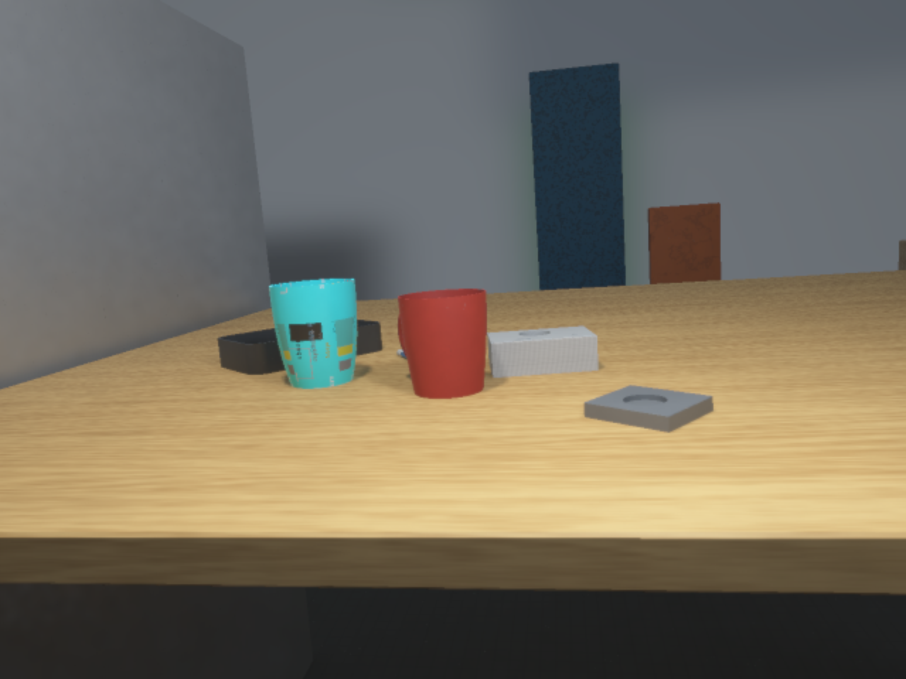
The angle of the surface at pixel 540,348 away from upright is 0 degrees.
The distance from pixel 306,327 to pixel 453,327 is 6.3 inches.
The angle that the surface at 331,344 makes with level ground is 83 degrees.
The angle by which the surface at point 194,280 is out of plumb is 0 degrees.
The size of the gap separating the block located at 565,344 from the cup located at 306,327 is 5.3 inches.
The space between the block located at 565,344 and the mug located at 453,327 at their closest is 0.8 inches.
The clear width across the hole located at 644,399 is 1.2 inches.
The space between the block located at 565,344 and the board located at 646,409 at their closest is 4.4 inches.
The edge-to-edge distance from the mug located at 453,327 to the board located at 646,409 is 4.7 inches.
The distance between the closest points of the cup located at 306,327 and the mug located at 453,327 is 1.8 inches.
